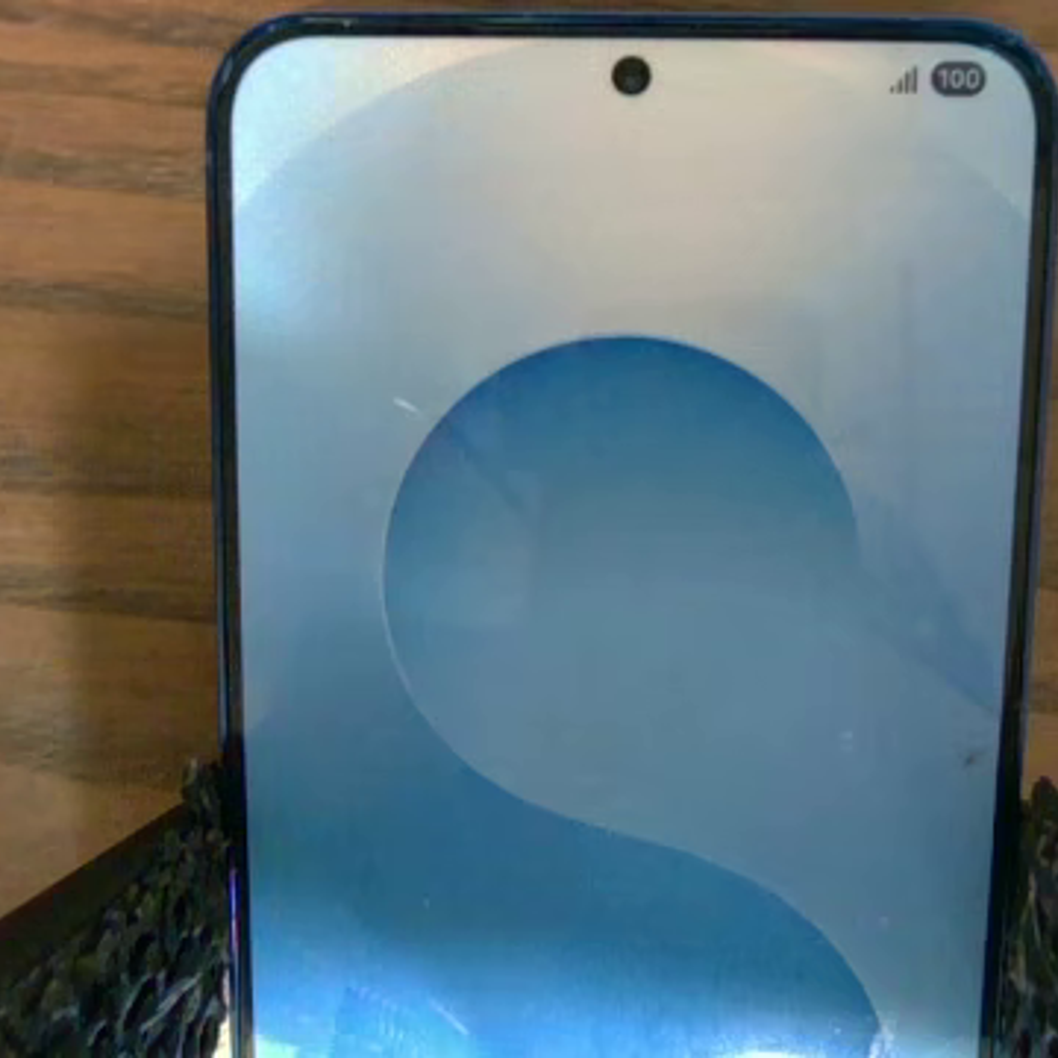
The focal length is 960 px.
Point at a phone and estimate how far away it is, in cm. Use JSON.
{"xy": [633, 254], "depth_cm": 8.5}
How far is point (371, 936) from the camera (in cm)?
8.9
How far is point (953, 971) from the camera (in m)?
0.09
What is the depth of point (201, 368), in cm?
9.1
